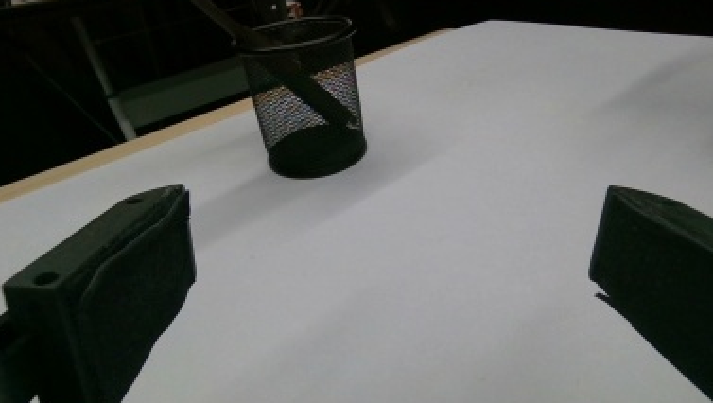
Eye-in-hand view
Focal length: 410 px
Question: Which sits closer to the camera, the spot at (227, 290) or the spot at (61, 93), in this frame?
Answer: The spot at (227, 290).

Question: Which sits closer to the camera, the spot at (318, 222) or the spot at (649, 122), in this frame?
Answer: The spot at (318, 222).

Question: Which sits closer to the camera, the spot at (99, 313) or the spot at (201, 379), in this frame?
Answer: The spot at (99, 313).

Question: What's the distance between the spot at (649, 122) and the spot at (201, 379)?
Answer: approx 37 centimeters

